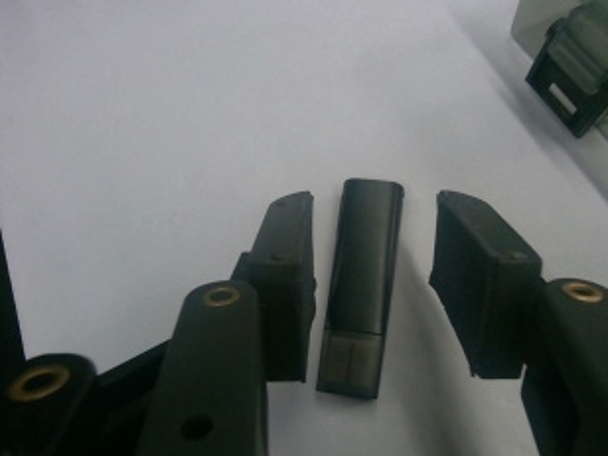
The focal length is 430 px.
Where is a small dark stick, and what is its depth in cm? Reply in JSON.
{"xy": [362, 287], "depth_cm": 11.5}
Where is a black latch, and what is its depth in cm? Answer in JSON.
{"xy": [571, 74], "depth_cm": 12.6}
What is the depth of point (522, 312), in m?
0.078
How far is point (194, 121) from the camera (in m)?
0.151
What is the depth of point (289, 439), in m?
0.110
